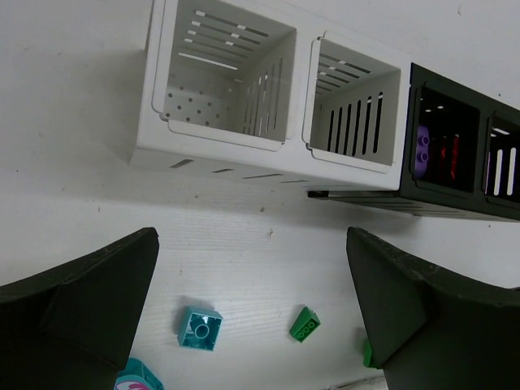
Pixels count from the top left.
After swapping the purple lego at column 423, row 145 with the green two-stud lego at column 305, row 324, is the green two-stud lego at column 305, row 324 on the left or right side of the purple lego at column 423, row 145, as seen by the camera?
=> Right
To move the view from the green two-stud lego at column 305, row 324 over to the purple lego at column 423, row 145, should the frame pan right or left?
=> Right
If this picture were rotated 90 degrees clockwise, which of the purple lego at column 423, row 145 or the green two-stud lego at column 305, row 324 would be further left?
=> The green two-stud lego
